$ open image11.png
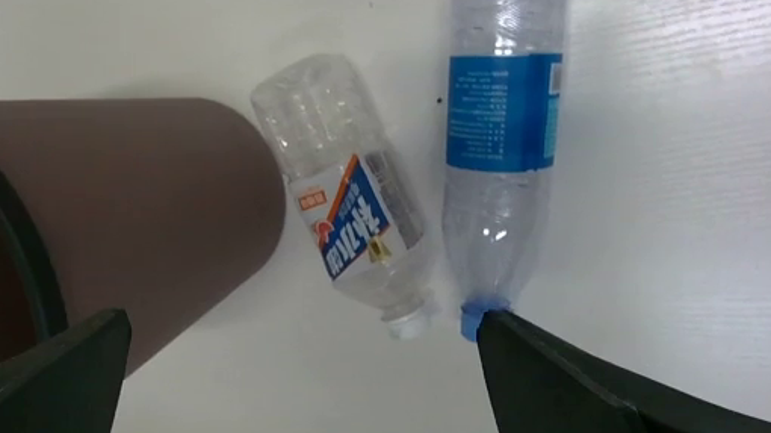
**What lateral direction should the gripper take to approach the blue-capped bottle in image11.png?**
right

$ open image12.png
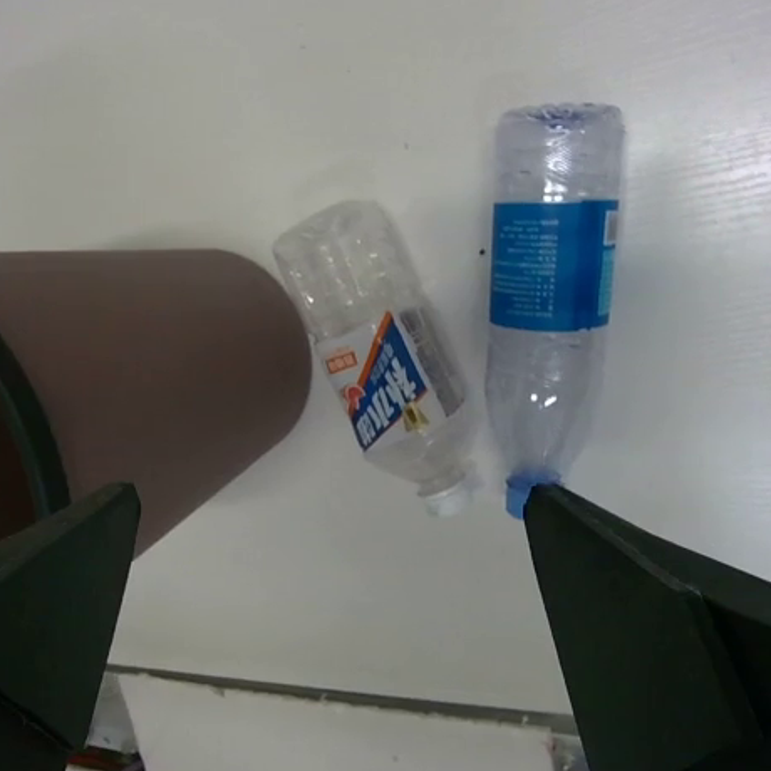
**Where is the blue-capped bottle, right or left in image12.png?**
right

